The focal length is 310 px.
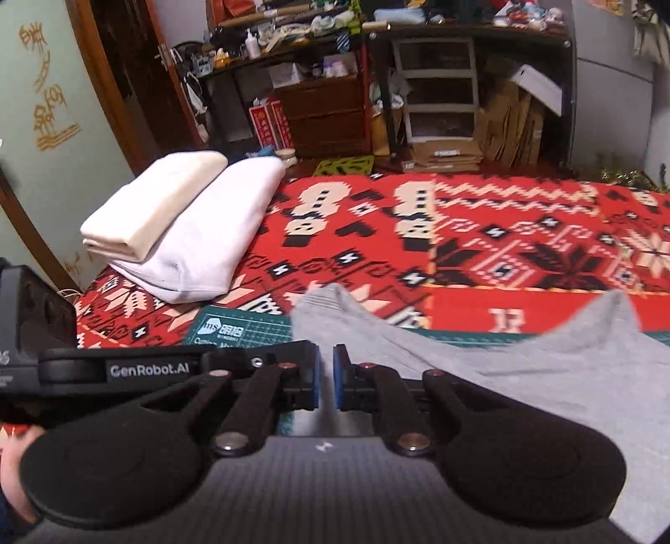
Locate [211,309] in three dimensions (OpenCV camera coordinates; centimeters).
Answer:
(-10.9, 3.3, 29.0)

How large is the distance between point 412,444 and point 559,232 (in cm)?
32.6

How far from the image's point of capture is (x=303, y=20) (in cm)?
133.7

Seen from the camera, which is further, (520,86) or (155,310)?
(520,86)

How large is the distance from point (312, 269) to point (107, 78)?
5.616ft

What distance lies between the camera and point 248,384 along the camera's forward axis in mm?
86

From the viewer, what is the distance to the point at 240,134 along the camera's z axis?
2253 millimetres

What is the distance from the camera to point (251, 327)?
0.263 m

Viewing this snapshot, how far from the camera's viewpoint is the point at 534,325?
0.199 metres

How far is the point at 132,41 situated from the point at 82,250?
1918mm

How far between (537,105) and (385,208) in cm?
141.6

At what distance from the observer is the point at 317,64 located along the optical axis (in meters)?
1.501

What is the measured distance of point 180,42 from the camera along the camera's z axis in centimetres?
170.8

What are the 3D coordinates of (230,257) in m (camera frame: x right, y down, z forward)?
(-0.097, -0.018, 0.316)

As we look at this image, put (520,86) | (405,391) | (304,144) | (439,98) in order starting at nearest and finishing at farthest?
(405,391), (520,86), (439,98), (304,144)

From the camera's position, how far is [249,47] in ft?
4.721

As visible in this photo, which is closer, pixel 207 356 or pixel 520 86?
pixel 207 356

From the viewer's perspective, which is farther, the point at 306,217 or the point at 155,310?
the point at 306,217

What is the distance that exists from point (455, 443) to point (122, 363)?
11.8 cm

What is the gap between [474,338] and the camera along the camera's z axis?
0.679 ft

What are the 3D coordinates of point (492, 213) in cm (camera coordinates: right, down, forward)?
(19.1, -6.9, 31.0)

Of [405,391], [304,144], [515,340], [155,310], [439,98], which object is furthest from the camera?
[304,144]

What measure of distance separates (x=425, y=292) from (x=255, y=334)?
0.487ft
